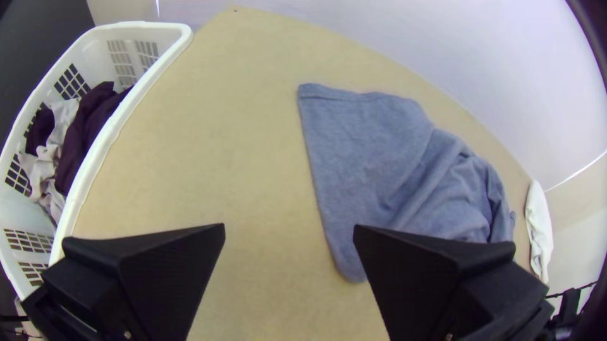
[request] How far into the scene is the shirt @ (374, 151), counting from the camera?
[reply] About 26.3 cm from the camera.
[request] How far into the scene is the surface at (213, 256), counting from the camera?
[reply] About 9.2 cm from the camera.
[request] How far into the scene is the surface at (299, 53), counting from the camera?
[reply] About 31.4 cm from the camera.
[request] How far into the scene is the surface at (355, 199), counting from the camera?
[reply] About 23.5 cm from the camera.
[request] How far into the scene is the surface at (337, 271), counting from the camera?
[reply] About 20.5 cm from the camera.
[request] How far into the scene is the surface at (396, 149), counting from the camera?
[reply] About 27.2 cm from the camera.
